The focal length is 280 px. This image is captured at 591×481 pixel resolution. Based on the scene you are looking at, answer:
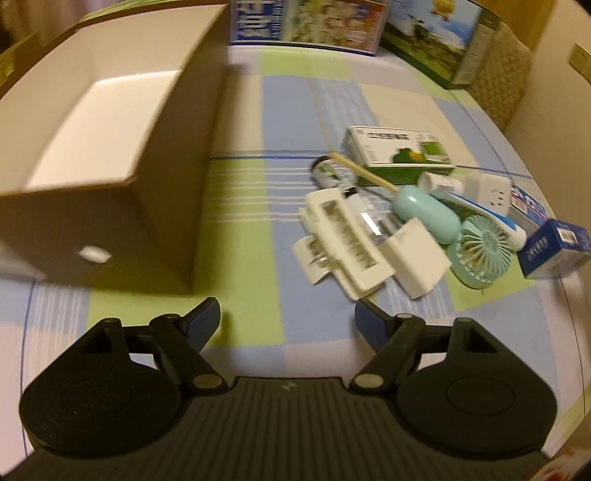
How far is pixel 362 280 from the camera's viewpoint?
0.179 m

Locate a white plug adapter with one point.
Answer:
(487,194)

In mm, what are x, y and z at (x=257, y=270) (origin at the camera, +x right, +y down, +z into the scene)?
(-24, 25, 203)

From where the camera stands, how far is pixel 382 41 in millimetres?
487

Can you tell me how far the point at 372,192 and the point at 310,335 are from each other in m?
0.150

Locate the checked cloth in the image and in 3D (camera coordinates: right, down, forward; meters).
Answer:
(243,207), at (-0.039, -0.024, 0.231)

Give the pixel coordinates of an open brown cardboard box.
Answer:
(110,174)

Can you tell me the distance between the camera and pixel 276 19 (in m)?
0.370

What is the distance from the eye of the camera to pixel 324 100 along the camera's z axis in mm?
332

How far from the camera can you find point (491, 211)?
0.712 ft

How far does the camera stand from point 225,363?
0.165 m

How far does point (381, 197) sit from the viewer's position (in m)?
0.257

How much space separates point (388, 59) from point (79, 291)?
620 millimetres

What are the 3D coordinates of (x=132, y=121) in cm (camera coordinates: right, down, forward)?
(-18.9, -13.7, 27.2)

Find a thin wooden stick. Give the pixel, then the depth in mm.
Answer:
[364,172], 240 mm

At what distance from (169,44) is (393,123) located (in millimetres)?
334

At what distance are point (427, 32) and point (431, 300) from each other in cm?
50.9

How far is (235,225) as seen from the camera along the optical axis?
0.221m

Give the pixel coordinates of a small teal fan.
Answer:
(484, 255)

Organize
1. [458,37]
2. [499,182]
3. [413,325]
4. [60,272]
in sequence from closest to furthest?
[413,325] < [60,272] < [499,182] < [458,37]

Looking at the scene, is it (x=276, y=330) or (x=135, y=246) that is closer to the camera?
(x=135, y=246)

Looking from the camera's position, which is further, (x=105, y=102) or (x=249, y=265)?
(x=105, y=102)

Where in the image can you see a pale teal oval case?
[424, 211]
